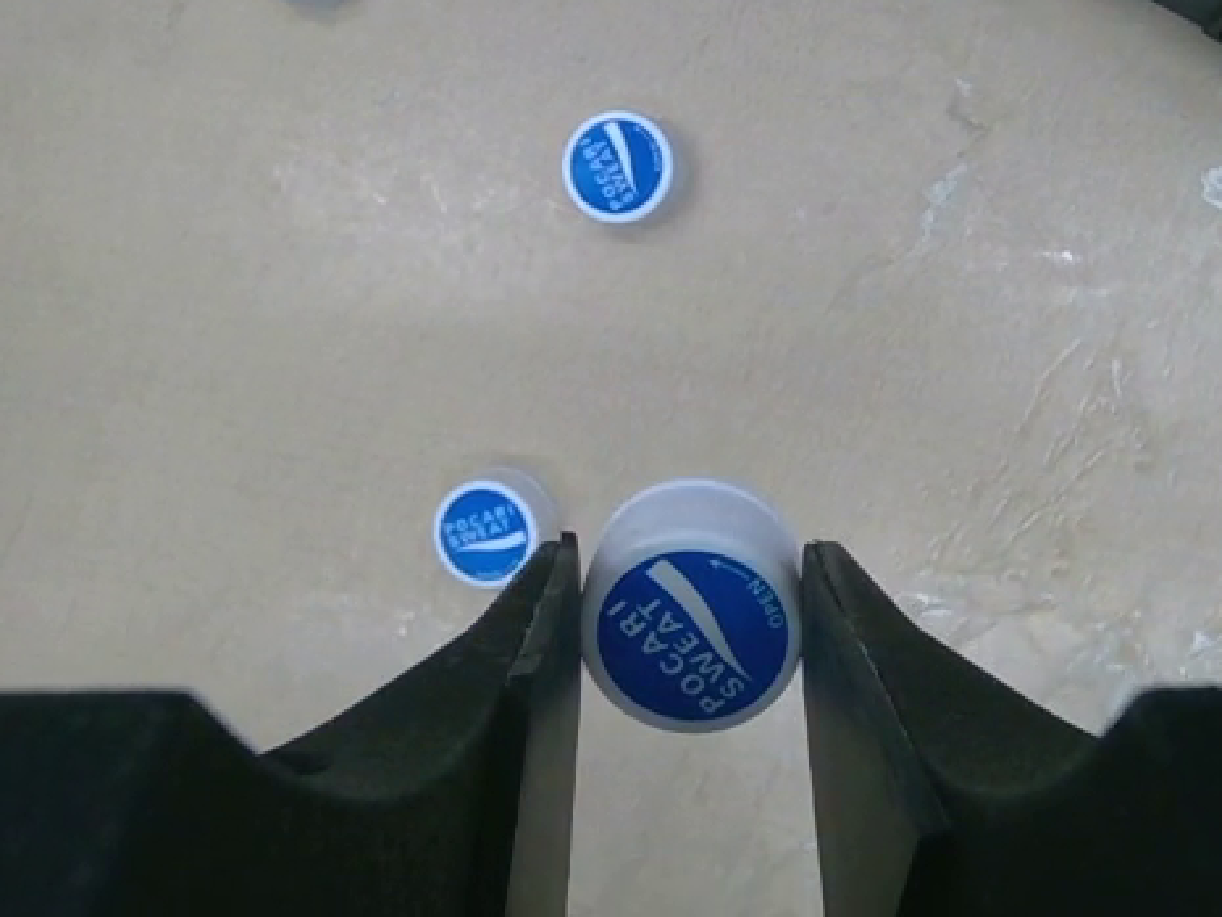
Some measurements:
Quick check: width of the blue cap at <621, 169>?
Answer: 1.1 inches
